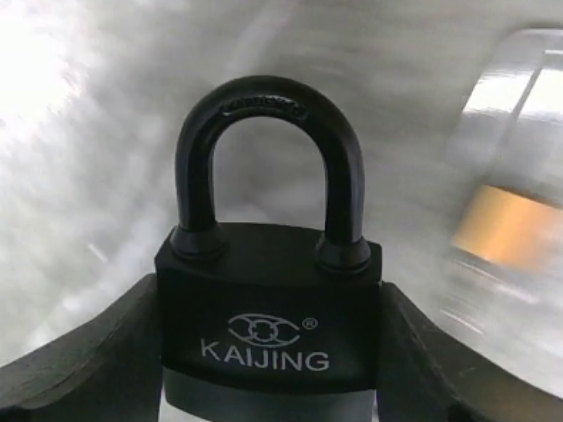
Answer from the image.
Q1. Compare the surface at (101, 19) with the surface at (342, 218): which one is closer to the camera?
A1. the surface at (342, 218)

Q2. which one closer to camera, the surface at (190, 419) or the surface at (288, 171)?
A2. the surface at (288, 171)

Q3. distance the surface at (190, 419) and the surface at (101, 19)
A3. 0.159 metres

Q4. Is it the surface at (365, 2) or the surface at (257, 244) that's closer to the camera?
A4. the surface at (257, 244)

